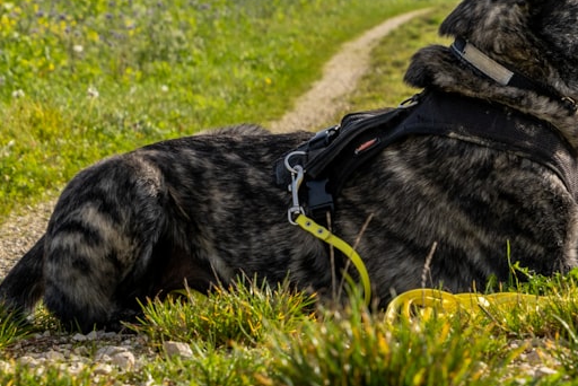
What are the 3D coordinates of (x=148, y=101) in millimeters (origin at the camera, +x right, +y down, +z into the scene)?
(-1963, -1297, 13843)

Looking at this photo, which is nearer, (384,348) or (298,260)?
(384,348)

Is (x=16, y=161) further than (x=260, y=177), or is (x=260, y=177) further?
(x=16, y=161)

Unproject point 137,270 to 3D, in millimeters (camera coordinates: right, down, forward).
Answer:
(-848, 431, 5621)

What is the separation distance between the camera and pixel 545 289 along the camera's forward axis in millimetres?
4912

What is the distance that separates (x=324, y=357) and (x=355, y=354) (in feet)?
0.34

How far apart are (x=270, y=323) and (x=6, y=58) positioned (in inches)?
442

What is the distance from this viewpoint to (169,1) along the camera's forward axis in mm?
24235

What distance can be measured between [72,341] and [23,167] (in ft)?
17.4

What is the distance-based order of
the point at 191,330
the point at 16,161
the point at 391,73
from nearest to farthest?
the point at 191,330 → the point at 16,161 → the point at 391,73

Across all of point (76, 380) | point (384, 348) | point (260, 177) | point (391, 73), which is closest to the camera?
point (384, 348)

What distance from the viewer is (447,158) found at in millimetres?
5252

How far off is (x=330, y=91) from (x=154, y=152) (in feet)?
38.6

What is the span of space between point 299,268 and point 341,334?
7.39ft

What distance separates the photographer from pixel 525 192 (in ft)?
16.9

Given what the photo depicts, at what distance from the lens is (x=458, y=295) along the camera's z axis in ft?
16.3

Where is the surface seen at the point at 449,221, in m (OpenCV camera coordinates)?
(0.87, 0.16, 5.26)

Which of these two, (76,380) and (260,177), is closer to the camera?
(76,380)

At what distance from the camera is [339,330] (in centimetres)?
323

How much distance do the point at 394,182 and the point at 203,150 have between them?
48.2 inches

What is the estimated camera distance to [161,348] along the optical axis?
467 cm

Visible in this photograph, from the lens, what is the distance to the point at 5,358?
5022 mm

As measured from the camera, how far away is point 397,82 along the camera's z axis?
58.1ft
